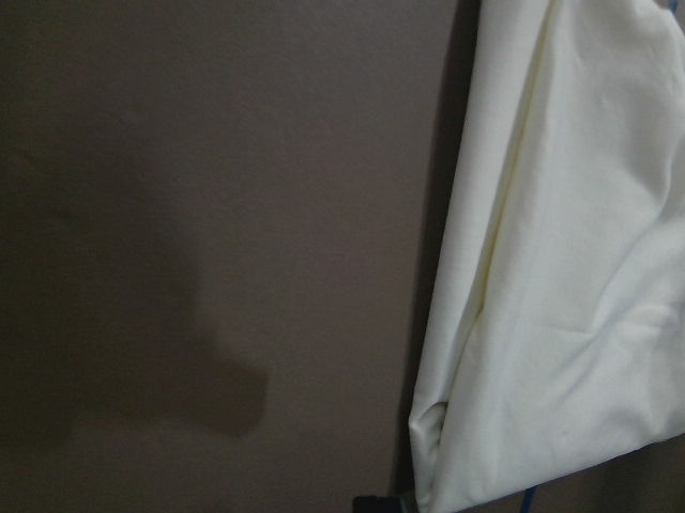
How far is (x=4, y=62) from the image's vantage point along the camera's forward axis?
4.62 inches

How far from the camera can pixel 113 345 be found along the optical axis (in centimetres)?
14.3

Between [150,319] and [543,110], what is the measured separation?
180 mm

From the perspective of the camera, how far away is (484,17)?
196 millimetres

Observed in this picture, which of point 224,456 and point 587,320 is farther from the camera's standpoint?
point 587,320

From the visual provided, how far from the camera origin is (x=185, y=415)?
0.161 m

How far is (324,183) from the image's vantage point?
17.3 cm

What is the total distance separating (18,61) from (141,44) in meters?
0.030

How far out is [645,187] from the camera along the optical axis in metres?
0.272

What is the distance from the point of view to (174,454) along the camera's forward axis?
0.161 metres

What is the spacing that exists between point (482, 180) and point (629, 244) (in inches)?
4.89

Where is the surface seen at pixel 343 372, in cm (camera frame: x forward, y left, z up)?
(19.6, 0.0, -4.4)

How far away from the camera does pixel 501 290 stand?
217 mm

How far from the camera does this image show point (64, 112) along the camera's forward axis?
0.126m

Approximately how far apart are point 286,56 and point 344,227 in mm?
61

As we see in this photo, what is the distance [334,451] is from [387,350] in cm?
4.6

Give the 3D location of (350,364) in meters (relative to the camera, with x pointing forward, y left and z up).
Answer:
(0.197, -0.003, -0.042)

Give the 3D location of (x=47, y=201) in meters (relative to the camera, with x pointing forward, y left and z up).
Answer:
(0.127, 0.076, 0.015)

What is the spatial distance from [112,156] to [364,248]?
9.2 cm

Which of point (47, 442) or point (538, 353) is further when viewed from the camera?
point (538, 353)

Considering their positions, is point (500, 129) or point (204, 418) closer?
point (204, 418)

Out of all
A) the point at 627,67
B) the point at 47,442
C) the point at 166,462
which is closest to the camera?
the point at 47,442

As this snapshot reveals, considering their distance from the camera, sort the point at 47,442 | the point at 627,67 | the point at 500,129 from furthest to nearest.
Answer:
the point at 627,67, the point at 500,129, the point at 47,442
